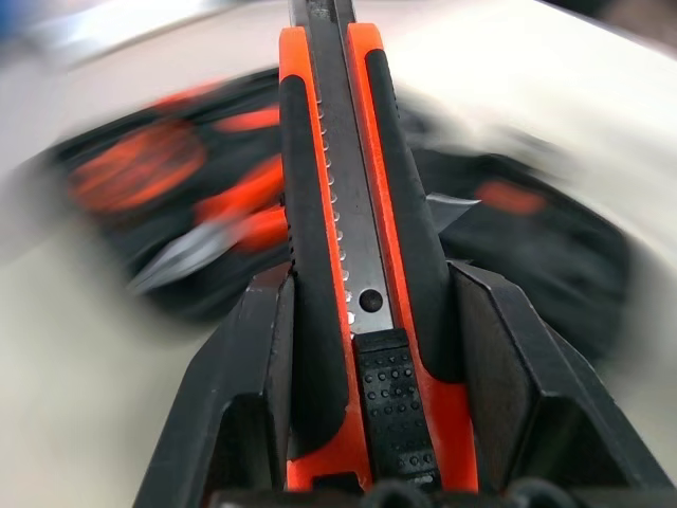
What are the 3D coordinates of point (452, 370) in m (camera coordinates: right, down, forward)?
(0.022, 0.022, 0.079)

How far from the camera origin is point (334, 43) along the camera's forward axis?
120 mm

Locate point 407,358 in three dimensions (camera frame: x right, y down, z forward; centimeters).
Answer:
(1.3, 2.0, 7.9)

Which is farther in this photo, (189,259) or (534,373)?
(189,259)

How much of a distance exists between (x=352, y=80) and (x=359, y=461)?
92 mm

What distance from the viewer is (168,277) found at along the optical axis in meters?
0.193

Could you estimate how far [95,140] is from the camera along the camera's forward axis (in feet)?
0.831

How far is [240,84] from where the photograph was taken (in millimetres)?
303

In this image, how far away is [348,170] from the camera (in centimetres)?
10.0

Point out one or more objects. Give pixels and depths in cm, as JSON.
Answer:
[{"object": "orange-black utility knife", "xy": [355, 212], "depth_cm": 9.6}]

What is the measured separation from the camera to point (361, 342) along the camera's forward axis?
3.17 inches

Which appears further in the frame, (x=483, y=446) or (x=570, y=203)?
(x=570, y=203)

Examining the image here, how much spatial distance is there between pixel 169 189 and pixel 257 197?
0.048 metres

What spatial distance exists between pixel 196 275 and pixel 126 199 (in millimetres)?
62

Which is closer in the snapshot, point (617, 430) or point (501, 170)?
point (617, 430)

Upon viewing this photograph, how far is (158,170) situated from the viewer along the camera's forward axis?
235 mm

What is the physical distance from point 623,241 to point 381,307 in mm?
237

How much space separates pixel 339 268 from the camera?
0.290ft
